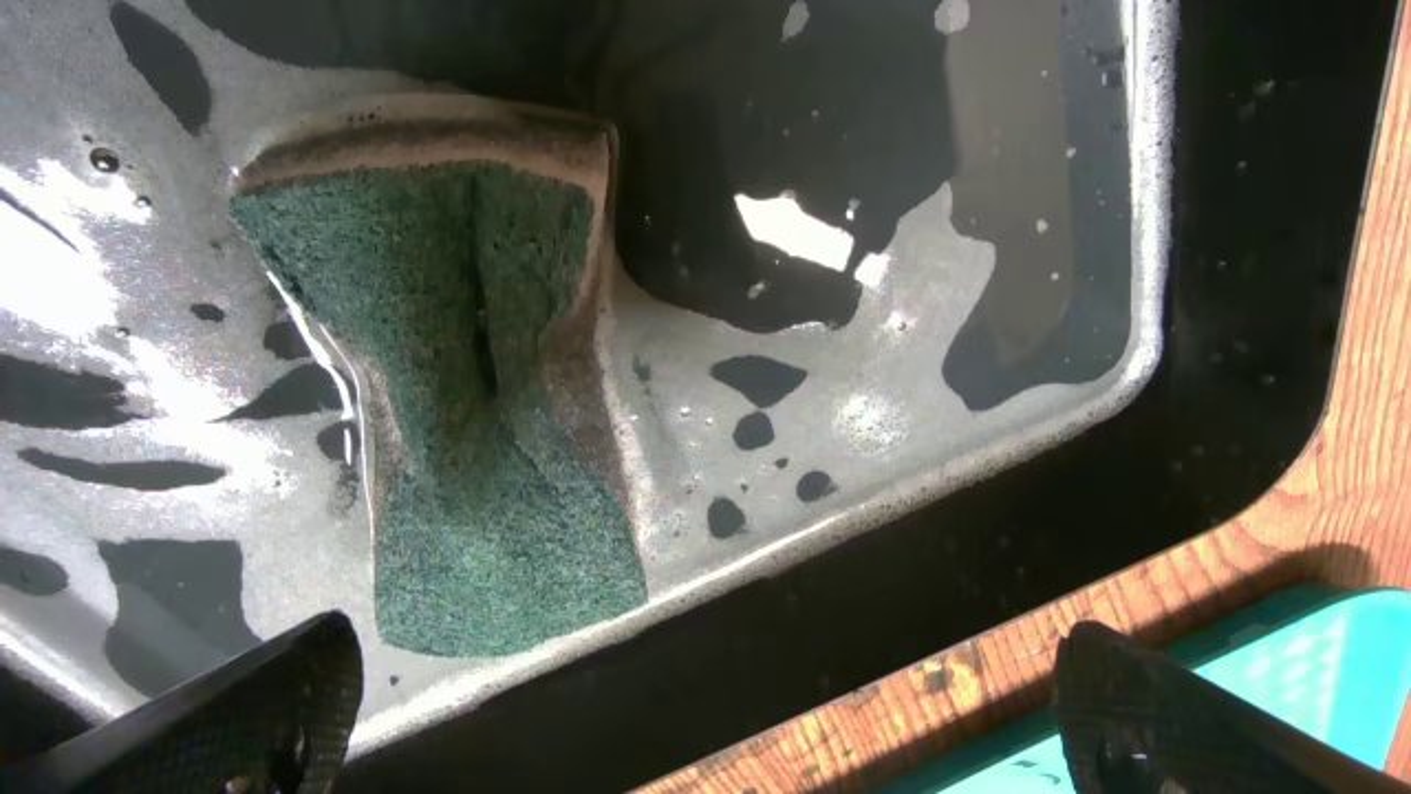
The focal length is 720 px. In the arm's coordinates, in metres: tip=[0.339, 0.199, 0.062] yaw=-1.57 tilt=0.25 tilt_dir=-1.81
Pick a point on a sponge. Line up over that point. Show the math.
Sponge: at (419, 234)
Where the gripper would land: (630, 413)
Offset right in the picture ≈ -0.030 m
Offset up in the picture ≈ 0.048 m
Picture right, in the arm's axes = (cos(yaw), sin(yaw)) = (cos(-1.57), sin(-1.57)) = (0.001, -1.000)
Picture up, in the arm's axes = (-sin(yaw), cos(yaw)) = (1.000, 0.001)
Move = offset right × picture right + offset up × picture up = -0.030 × (0.001, -1.000) + 0.048 × (1.000, 0.001) = (0.048, 0.030) m
New position = tip + move = (0.339, 0.199) + (0.048, 0.030) = (0.387, 0.229) m
Distance to move = √(0.048² + 0.030²) = 0.057 m
Lined up before moving (within 0.02 m)? 0.057 ≥ 0.02, so no
